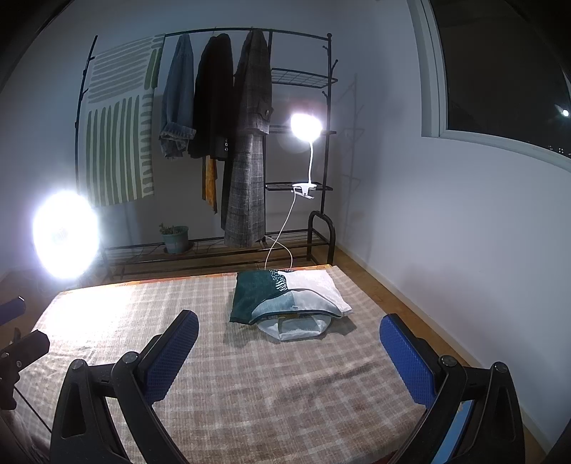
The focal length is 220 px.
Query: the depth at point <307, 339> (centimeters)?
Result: It's roughly 48.2 centimeters from the lens.
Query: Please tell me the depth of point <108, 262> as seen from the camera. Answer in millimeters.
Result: That's 1050 millimeters.
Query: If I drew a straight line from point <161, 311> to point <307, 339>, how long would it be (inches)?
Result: My estimate is 15.9 inches.
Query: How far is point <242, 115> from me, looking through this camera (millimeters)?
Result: The camera is 706 millimeters from point <242, 115>.
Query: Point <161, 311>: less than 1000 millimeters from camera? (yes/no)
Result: yes
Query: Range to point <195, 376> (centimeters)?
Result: Maybe 36.0 centimeters.
